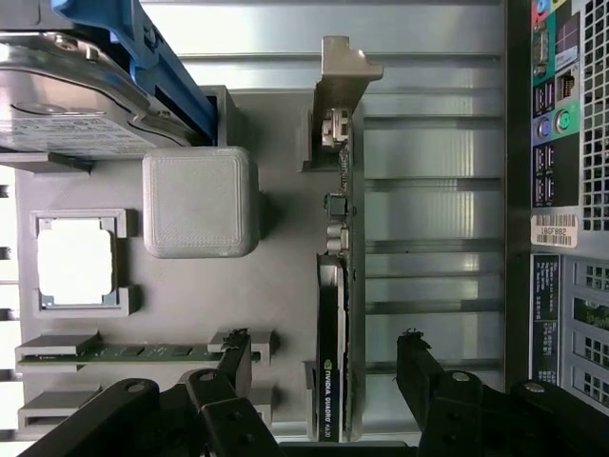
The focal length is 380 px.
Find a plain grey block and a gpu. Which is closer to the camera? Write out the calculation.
Plain grey block: at (201, 202), depth ~ 9.4 cm
Gpu: at (333, 287), depth ~ 16.2 cm
Compare the depths: 9.4 < 16.2
Closer: plain grey block
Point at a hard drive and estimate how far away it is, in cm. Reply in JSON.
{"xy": [67, 106], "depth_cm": 12.3}
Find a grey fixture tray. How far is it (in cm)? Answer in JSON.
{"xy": [277, 287], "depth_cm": 23.7}
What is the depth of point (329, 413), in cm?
16.5
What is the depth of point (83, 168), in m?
0.225
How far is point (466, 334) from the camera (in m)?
0.244
